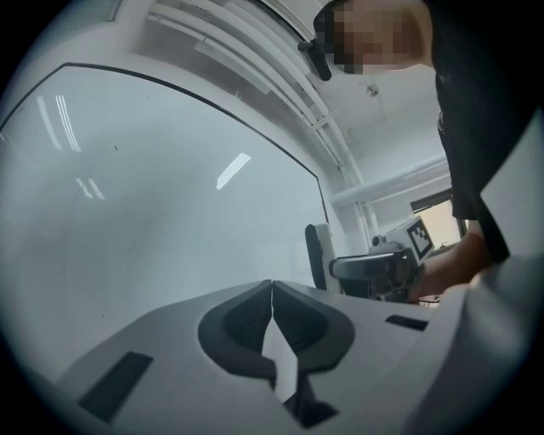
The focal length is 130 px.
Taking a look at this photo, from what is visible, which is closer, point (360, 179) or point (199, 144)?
point (199, 144)

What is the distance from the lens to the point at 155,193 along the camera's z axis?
0.547ft

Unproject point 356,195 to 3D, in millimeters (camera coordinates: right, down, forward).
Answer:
(1214, -311, 1637)

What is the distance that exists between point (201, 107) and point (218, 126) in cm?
8.4

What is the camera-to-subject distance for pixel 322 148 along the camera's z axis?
2.30 metres

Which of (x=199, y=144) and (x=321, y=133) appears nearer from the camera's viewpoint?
(x=199, y=144)

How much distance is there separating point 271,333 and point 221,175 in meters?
0.38

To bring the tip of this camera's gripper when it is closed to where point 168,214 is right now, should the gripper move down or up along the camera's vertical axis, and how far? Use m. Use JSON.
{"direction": "up", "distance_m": 0.058}

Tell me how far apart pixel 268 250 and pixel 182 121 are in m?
0.38

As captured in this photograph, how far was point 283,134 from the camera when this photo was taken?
139.9cm

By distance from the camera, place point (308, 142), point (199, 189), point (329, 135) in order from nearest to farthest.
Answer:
point (199, 189)
point (329, 135)
point (308, 142)

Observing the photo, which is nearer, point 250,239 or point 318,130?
point 250,239

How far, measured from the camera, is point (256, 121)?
1065mm

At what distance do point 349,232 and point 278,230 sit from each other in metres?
2.33

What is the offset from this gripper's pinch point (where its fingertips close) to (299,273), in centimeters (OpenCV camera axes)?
(7.7, 11.8, 26.0)

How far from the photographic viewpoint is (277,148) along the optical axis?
0.51 metres

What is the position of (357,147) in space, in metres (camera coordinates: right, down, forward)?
(1.574, -1.296, 1.938)

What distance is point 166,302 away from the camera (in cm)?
13.3

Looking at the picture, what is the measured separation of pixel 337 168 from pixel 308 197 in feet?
7.30

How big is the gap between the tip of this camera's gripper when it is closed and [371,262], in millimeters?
124

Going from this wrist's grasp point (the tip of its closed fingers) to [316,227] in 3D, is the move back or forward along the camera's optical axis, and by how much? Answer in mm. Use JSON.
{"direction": "forward", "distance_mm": 70}

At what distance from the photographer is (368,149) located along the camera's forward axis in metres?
1.82

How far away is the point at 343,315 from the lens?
49 millimetres

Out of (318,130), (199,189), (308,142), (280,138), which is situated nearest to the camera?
(199,189)

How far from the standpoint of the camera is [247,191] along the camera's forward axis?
1.037 feet

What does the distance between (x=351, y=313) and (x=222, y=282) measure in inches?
8.47

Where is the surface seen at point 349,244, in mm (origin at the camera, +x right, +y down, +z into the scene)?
(1436, 497, 2135)
